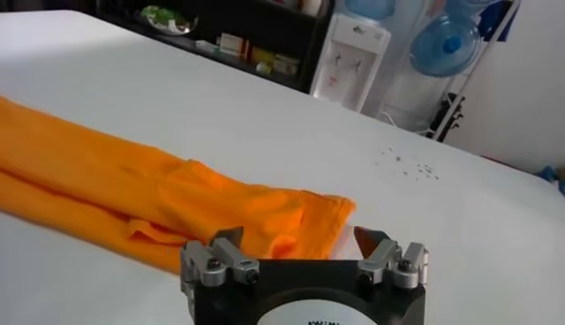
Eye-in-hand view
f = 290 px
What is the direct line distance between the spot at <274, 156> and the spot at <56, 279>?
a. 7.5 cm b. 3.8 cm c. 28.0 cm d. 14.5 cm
c

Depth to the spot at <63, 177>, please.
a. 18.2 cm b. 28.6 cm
b

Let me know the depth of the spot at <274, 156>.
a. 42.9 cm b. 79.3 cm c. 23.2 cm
a

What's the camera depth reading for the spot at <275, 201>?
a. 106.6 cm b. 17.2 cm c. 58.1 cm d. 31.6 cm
d

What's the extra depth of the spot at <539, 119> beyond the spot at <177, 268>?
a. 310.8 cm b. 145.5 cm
b

